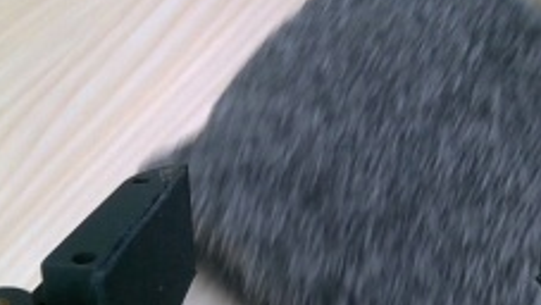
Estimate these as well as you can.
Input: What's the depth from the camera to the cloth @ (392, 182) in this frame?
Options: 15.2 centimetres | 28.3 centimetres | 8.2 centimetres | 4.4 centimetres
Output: 15.2 centimetres
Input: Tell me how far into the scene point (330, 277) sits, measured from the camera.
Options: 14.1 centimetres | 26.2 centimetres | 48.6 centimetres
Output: 14.1 centimetres
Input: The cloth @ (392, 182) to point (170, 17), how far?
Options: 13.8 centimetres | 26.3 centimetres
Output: 13.8 centimetres
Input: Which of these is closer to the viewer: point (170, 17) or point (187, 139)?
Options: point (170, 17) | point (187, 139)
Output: point (187, 139)
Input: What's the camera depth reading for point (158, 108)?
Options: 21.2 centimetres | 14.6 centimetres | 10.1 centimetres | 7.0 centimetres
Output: 21.2 centimetres
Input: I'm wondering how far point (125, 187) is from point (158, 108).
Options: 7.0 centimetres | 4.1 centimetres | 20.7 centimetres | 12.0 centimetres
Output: 12.0 centimetres
